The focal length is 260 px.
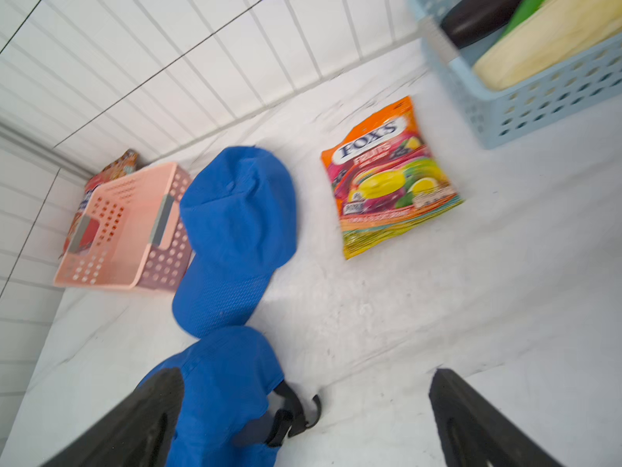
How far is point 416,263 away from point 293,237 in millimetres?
158

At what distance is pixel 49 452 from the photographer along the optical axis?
1.476ft

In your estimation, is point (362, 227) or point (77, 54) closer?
point (362, 227)

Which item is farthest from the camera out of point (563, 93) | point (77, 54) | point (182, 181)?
point (77, 54)

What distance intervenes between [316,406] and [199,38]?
553 mm

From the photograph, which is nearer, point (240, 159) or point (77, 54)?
point (240, 159)

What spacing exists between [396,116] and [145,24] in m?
0.44

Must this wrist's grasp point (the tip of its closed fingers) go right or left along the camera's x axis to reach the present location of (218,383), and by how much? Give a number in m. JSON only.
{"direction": "left", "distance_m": 0.082}

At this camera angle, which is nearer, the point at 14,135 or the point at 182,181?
the point at 182,181

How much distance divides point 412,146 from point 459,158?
5.4cm

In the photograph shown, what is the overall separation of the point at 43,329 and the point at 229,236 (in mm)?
678

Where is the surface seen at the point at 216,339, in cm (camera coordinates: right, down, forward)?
(-10.1, 10.5, 27.6)

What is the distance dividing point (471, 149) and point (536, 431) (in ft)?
0.82

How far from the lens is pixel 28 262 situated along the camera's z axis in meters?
0.63

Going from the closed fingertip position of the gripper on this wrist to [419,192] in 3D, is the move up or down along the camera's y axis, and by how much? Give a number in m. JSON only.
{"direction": "up", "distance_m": 0.092}

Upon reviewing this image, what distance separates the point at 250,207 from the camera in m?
0.33

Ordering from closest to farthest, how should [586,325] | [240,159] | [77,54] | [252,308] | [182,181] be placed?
[586,325] → [252,308] → [240,159] → [182,181] → [77,54]

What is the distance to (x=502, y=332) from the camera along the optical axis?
231 mm

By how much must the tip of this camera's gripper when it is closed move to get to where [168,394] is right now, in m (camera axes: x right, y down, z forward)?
(-0.046, -0.001, -0.010)

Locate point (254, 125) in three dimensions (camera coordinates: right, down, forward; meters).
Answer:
(-0.113, -0.202, 0.521)

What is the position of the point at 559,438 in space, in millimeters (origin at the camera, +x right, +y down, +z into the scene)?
(181, 139, 195)

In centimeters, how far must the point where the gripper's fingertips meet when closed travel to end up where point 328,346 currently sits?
21.4

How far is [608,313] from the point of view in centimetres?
20.6

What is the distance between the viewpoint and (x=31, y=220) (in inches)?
25.36

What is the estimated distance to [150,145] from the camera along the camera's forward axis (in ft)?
2.21

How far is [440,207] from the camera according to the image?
27.4 cm

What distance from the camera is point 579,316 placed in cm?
21.3
